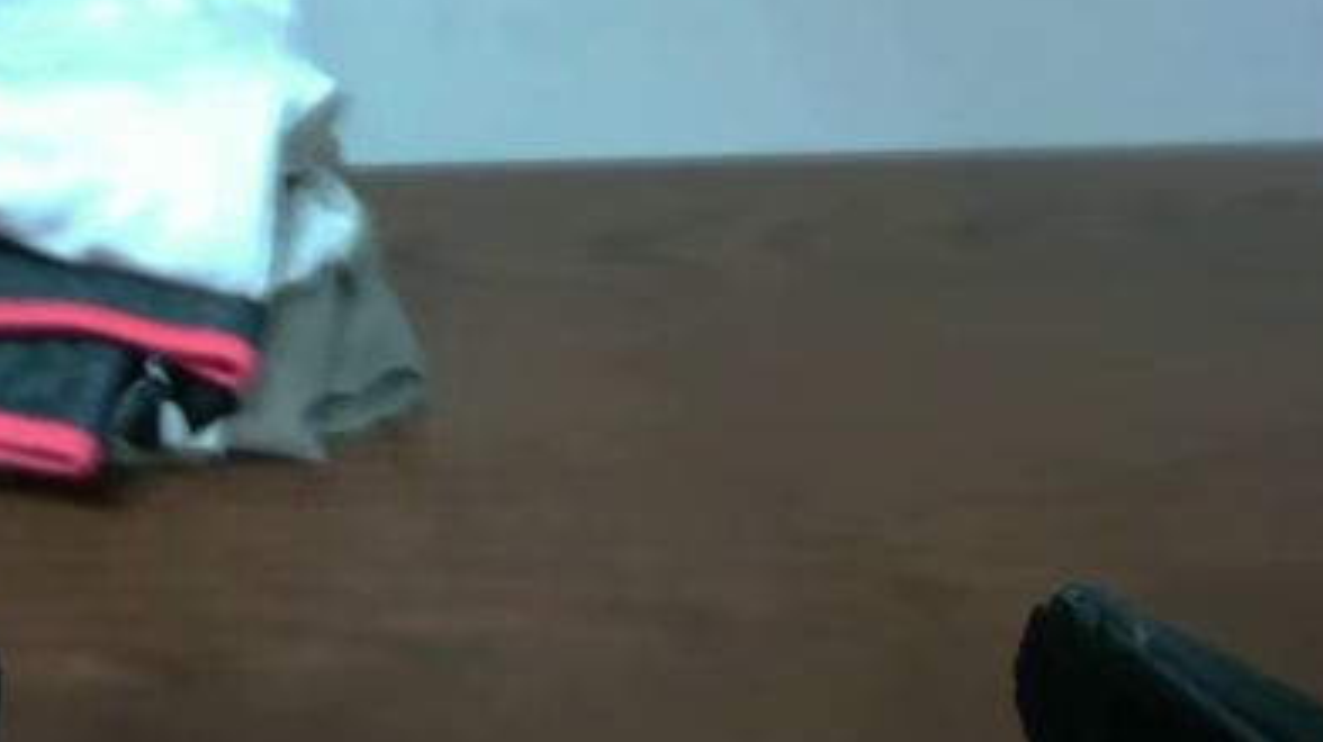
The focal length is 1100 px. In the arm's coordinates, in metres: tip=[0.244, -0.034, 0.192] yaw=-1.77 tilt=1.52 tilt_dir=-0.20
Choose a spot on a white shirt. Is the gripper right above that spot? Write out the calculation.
White shirt: pixel (18, 123)
Going straight down, the gripper lands: below the picture
Offset right in the picture ≈ -0.154 m
Offset up in the picture ≈ 0.258 m
Picture right, in the arm's axes = (cos(yaw), sin(yaw)) = (cos(-1.77), sin(-1.77)) = (-0.198, -0.980)
Picture up, in the arm's axes = (-sin(yaw), cos(yaw)) = (0.980, -0.198)
Move = offset right × picture right + offset up × picture up = -0.154 × (-0.198, -0.980) + 0.258 × (0.980, -0.198) = (0.283, 0.100) m
Target = tip + move = (0.244, -0.034) + (0.283, 0.100) = (0.527, 0.066) m
Length of the move = √(0.283² + 0.100²) = 0.300 m
Lined up (within 0.02 m)? 0.300 ≥ 0.02, so no
